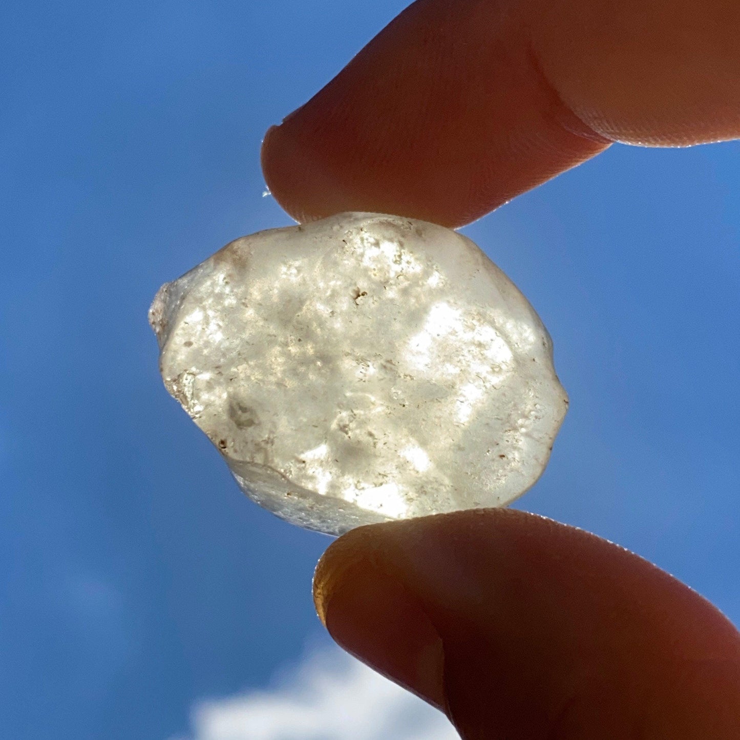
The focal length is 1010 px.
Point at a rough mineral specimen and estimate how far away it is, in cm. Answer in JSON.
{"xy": [362, 370], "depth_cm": 7.6}
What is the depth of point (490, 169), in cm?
8.2
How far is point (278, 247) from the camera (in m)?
0.075
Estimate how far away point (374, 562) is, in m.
0.064
